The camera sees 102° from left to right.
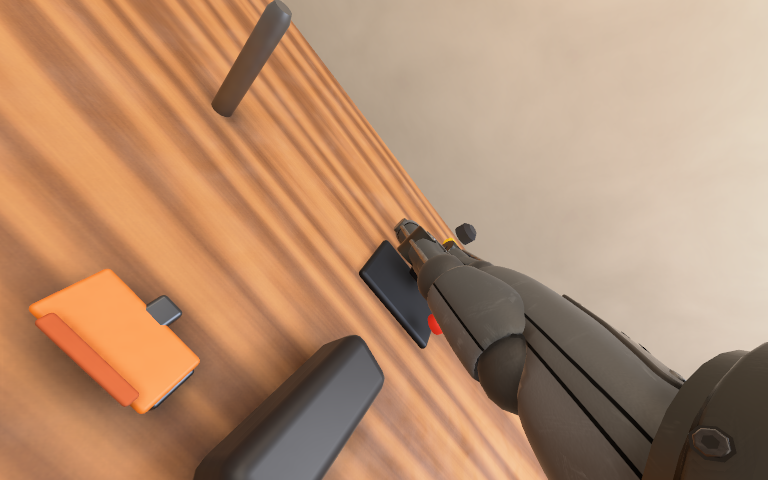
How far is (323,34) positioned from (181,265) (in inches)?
39.44

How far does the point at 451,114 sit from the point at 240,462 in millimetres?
981

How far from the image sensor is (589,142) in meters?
0.87

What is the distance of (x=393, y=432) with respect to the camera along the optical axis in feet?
1.00

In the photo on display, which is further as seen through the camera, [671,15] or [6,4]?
[671,15]

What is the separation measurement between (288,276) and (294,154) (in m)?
0.17

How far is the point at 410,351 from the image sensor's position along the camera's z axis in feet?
1.24

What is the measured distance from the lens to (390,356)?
35.0 cm

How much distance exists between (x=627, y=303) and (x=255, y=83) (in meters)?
1.22

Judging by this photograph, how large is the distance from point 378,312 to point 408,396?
0.313 feet

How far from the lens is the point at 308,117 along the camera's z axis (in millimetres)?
456

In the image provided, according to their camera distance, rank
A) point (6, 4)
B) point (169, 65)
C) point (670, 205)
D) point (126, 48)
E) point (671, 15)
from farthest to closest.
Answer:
point (670, 205) > point (671, 15) > point (169, 65) > point (126, 48) > point (6, 4)

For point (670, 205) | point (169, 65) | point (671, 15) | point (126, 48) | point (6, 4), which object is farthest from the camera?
point (670, 205)

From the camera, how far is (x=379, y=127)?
105.6cm

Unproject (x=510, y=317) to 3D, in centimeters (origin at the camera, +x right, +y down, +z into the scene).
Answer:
(3.2, 1.9, 7.8)

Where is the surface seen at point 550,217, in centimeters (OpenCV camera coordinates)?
(52.7, -7.1, 99.3)

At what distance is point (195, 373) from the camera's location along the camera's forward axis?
0.693ft

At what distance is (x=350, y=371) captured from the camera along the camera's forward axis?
23.6 centimetres

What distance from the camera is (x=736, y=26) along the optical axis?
67.8 centimetres

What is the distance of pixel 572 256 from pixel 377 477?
38.88 inches

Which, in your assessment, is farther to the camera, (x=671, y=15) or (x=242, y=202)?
(x=671, y=15)

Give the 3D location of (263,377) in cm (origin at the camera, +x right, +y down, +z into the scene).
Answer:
(-9.3, 10.6, 24.2)

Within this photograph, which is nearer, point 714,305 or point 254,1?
point 254,1
